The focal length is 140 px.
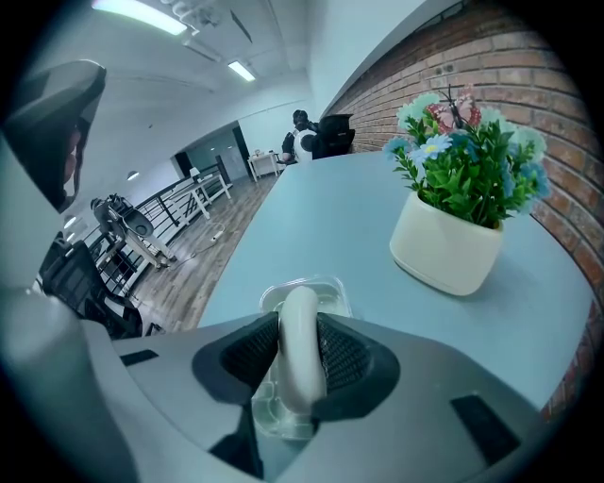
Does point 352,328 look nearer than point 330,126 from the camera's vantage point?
Yes

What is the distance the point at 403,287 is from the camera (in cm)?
13.5

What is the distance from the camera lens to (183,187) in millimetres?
2951

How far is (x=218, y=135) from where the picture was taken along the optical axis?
11.990 feet

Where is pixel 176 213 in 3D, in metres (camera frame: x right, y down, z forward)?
(-2.962, -0.688, 2.739)

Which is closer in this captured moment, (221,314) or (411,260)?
(411,260)

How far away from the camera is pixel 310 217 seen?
0.30 metres

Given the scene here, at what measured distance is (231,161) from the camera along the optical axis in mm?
4333

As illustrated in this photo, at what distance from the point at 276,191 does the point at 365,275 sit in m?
0.45

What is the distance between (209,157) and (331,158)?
206.31 inches

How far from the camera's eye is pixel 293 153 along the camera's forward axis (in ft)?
4.42

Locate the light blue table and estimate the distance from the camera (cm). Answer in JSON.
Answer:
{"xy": [311, 213], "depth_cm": 30.9}

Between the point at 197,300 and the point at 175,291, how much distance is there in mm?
474

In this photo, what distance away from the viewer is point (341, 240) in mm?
220

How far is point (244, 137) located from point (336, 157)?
4409 millimetres

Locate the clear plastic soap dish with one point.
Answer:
[327,291]

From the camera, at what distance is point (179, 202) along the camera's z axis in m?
2.92

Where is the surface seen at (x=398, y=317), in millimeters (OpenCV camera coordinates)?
(97, 74, 113)

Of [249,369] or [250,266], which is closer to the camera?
[249,369]
